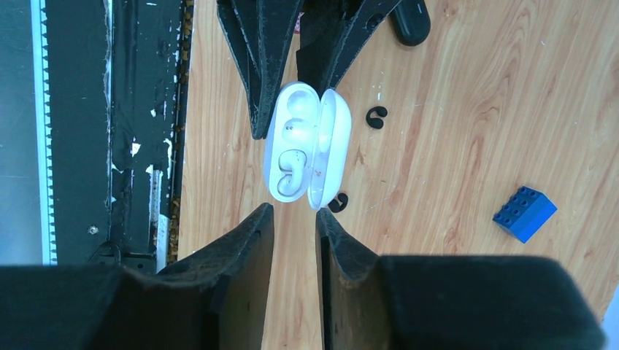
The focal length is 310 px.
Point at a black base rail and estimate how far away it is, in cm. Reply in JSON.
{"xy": [110, 109], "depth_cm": 31.7}
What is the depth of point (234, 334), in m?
0.072
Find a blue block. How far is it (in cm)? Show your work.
Position in the image: (525, 213)
Opposite edges: (508, 232), (543, 193)
Span in the image = sqrt((543 - 508)**2 + (232 - 193)**2) = 52 px
Physical span ~ 6.7 cm
Depth = focal length * physical span / span in the image = 310 * 6.7 / 52 = 39.9 cm
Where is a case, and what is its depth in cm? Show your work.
Position in the image: (328, 139)
Opposite edges: (294, 200), (318, 94)
Span in the image = sqrt((318 - 294)**2 + (200 - 94)**2) = 109 px
Physical span ~ 6.0 cm
Depth = focal length * physical span / span in the image = 310 * 6.0 / 109 = 17.1 cm
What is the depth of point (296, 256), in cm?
40.4
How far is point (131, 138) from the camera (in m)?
0.332
